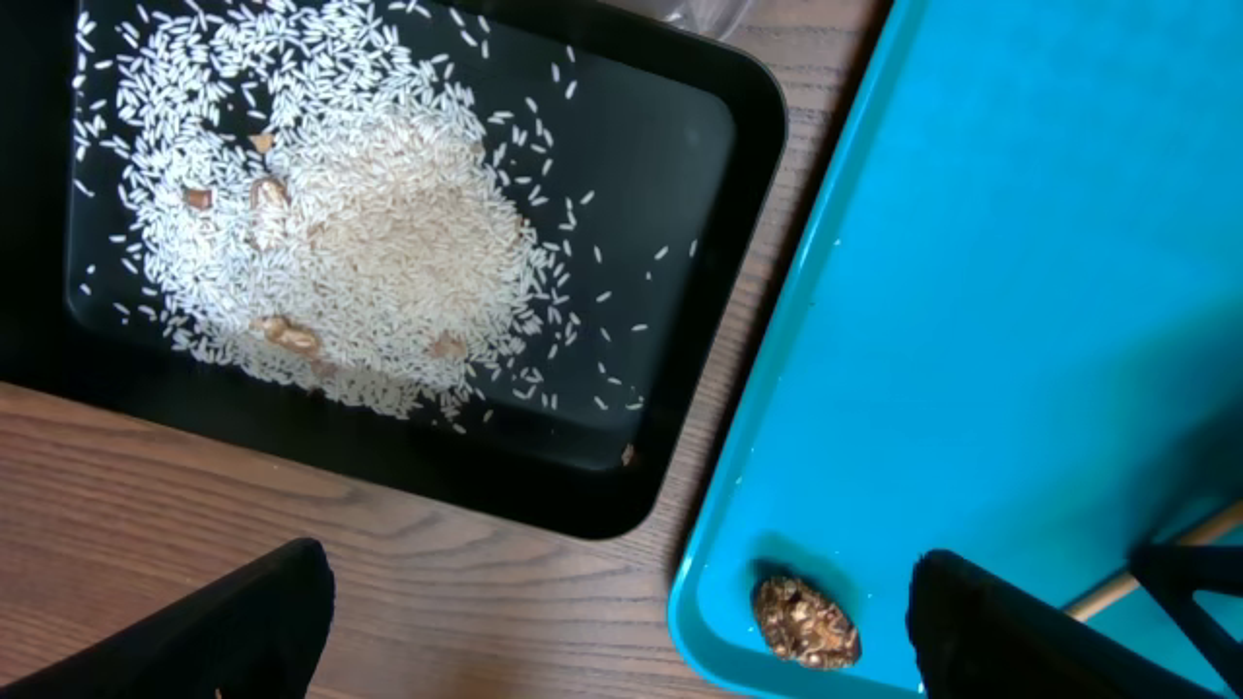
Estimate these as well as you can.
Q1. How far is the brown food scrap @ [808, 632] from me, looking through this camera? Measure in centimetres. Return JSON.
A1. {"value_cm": 27.7}

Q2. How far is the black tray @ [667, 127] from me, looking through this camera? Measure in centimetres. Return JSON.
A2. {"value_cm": 23.9}

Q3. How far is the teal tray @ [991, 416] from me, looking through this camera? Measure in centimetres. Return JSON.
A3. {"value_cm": 27.5}

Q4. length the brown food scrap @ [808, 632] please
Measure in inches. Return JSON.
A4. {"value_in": 2.2}

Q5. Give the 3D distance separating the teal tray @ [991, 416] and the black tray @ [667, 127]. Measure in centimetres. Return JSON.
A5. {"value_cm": 18.8}

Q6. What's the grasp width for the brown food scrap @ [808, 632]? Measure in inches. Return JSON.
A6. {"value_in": 1.2}

